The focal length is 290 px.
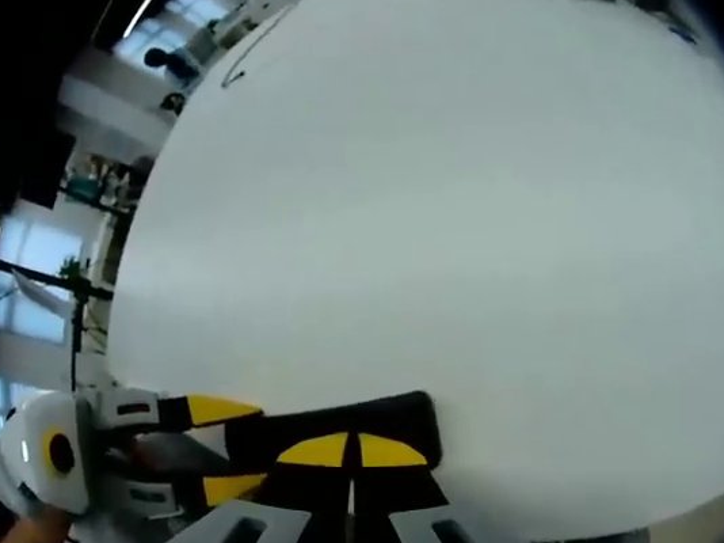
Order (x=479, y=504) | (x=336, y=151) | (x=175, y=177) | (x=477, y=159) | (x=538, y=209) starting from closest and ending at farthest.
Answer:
(x=479, y=504), (x=538, y=209), (x=477, y=159), (x=336, y=151), (x=175, y=177)

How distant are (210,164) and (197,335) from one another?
0.256 m

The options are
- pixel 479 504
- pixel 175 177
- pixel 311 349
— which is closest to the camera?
pixel 479 504

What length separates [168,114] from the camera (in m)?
2.461

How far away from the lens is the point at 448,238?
146 millimetres

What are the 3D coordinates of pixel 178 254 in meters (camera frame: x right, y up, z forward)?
(-0.243, 0.027, 0.325)

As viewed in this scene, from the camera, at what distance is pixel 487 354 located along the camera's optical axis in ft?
0.389

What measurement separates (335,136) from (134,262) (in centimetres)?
53.4

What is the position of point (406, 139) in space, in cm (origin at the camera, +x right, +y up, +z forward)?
(3.1, 9.1, 18.1)

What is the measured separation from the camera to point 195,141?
463 mm

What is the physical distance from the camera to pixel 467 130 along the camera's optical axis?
15.8cm

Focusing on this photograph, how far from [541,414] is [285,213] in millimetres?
217

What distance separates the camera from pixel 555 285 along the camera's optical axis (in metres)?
0.111

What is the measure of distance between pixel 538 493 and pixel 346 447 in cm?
9.3

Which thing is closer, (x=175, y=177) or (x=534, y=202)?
(x=534, y=202)

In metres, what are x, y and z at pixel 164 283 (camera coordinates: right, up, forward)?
(-0.272, -0.011, 0.329)

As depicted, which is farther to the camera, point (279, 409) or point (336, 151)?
point (336, 151)

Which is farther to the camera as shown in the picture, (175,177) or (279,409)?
(175,177)

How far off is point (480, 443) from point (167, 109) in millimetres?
3626

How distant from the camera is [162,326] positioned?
302mm

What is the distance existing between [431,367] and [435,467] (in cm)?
5.0

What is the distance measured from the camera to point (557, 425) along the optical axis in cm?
9.0

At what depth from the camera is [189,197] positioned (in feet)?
1.213
